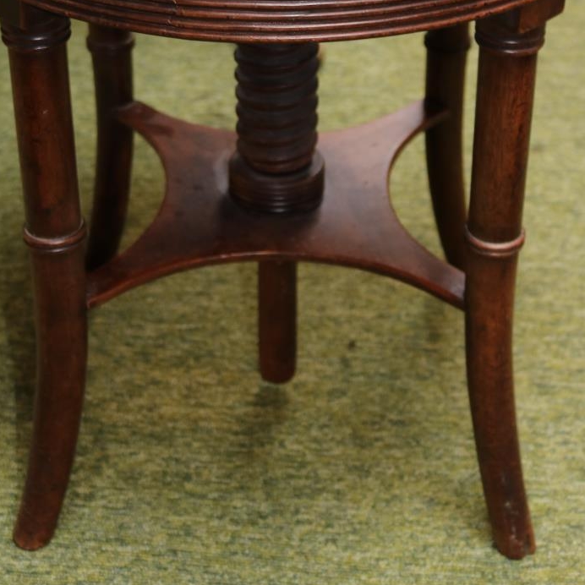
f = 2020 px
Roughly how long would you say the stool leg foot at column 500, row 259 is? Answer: 33 centimeters
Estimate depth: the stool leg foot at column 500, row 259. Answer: 125 centimeters
